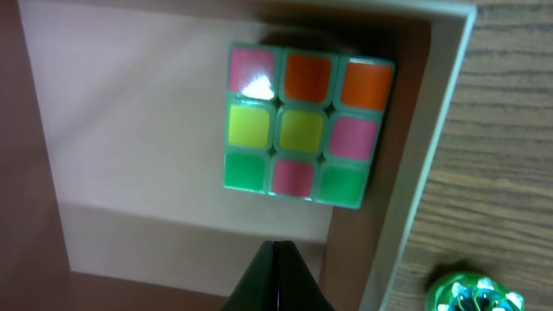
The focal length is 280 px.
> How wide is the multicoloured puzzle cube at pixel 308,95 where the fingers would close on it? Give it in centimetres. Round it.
Side to side, the width of the multicoloured puzzle cube at pixel 308,95 is about 5 centimetres.
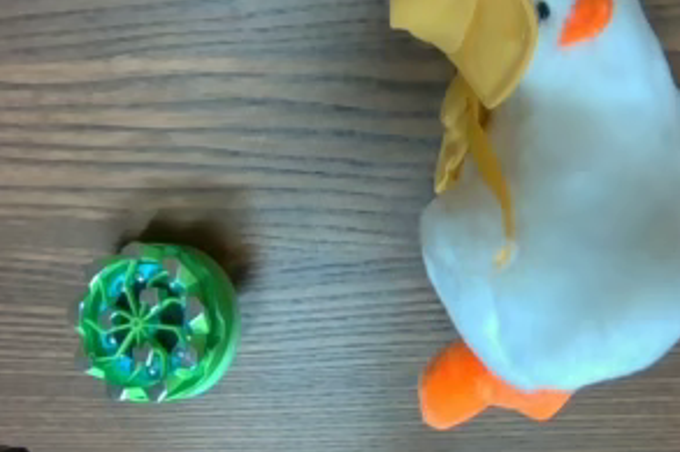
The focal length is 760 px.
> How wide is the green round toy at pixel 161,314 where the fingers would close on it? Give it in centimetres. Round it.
Side to side, the width of the green round toy at pixel 161,314 is about 5 centimetres.
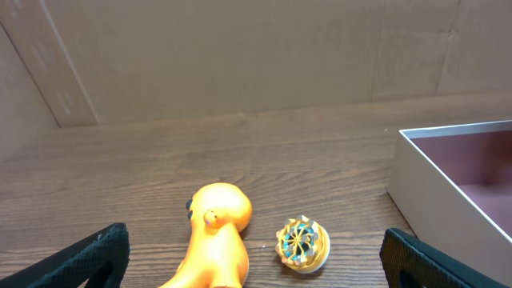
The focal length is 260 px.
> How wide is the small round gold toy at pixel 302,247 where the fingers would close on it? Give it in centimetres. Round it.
Side to side, the width of the small round gold toy at pixel 302,247 is about 5 centimetres.
